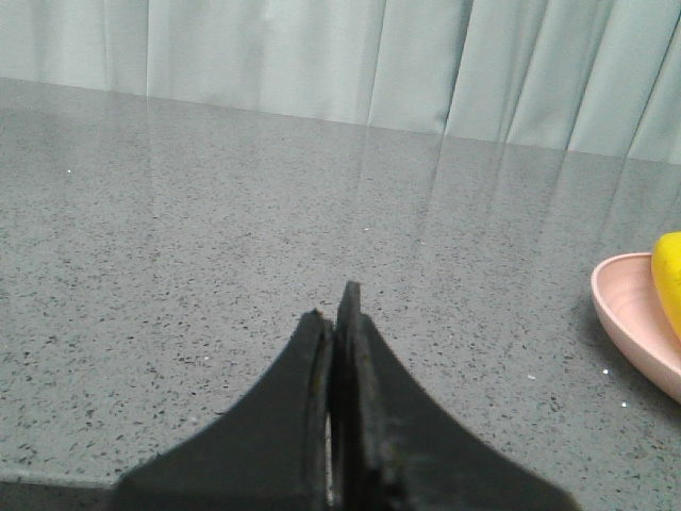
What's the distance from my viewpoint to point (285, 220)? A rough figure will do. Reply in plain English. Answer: Point (285, 220) lies at roughly 40 cm from the camera.
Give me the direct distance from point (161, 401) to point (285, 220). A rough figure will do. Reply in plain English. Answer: Going straight from point (161, 401) to point (285, 220) covers 20 cm.
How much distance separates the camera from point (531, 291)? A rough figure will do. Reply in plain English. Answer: Relative to the camera, point (531, 291) sits at a depth of 35 cm.
